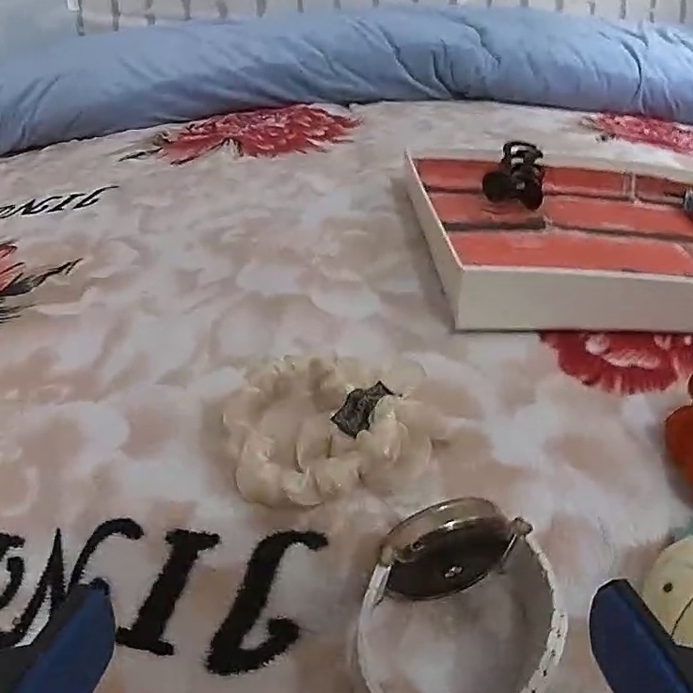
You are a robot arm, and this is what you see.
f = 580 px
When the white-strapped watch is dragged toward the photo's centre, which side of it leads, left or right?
Left.
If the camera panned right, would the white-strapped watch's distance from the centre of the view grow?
No.
